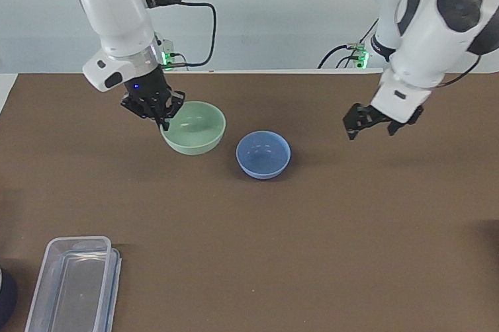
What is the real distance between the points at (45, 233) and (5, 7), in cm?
127.5
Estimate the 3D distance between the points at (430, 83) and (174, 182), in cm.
64.3
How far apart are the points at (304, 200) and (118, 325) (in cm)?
48.9
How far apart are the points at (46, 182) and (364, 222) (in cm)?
78.8
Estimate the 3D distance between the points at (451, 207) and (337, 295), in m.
0.37
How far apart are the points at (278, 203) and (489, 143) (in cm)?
61.0
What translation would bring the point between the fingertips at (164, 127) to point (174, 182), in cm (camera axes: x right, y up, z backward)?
-1.2, -12.9, -14.8
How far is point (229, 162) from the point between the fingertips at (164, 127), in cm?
23.6
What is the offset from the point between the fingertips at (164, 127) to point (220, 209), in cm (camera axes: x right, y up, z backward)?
10.7, -19.1, -10.8
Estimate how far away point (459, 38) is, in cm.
56.3
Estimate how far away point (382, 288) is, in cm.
87.6
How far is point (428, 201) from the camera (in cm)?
99.6
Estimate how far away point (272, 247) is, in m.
0.92
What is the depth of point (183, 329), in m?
0.82
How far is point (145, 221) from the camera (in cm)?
95.3
